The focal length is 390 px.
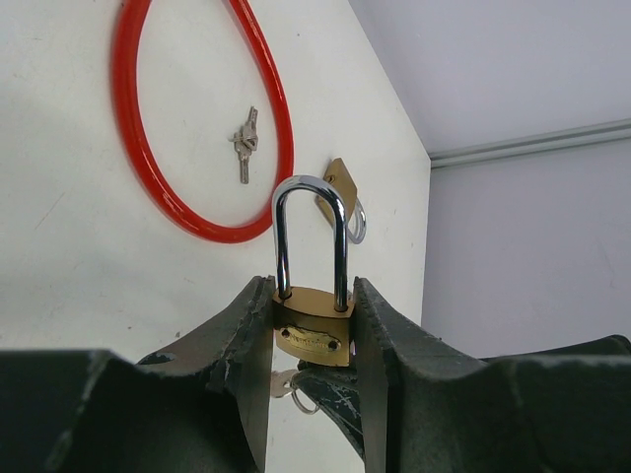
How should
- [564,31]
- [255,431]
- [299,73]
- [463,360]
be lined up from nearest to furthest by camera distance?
[463,360], [255,431], [299,73], [564,31]

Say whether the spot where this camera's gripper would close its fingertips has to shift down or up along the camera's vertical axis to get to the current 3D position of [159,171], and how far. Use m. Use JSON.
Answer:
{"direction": "up", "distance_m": 0.060}

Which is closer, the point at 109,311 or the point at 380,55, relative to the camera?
the point at 109,311

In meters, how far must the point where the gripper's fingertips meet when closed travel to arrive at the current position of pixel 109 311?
0.135

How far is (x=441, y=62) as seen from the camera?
609 mm

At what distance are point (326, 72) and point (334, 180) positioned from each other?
13.6 cm

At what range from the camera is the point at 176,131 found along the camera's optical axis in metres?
0.263

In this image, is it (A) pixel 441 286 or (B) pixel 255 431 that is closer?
(B) pixel 255 431

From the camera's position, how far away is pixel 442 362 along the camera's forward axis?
0.071 m

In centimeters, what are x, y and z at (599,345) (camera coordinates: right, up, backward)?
(11.0, -4.1, -14.8)

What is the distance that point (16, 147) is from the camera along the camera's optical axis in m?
0.183

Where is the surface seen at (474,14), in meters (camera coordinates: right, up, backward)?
(0.219, 0.313, -0.528)

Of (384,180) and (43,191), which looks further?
(384,180)

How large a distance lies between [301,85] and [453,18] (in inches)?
11.47

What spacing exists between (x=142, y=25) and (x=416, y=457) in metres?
0.272

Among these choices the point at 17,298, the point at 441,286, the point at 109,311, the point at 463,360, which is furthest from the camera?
the point at 441,286

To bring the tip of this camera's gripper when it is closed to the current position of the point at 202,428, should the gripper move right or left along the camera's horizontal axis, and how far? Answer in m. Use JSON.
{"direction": "left", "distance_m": 0.018}

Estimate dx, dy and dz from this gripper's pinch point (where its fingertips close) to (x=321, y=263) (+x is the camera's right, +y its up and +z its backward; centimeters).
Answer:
(0.6, -0.7, -26.4)

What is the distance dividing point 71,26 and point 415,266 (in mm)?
587

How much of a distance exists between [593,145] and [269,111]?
25.69 inches

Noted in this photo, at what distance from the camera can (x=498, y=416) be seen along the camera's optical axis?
0.038 m

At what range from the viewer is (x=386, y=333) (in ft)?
0.298

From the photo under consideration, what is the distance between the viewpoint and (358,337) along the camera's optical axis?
5.00 inches

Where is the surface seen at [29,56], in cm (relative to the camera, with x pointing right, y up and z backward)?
(-14.2, 9.1, -19.0)

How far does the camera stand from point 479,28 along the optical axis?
546 mm

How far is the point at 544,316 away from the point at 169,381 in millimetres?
717

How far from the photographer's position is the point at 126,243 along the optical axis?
0.227m
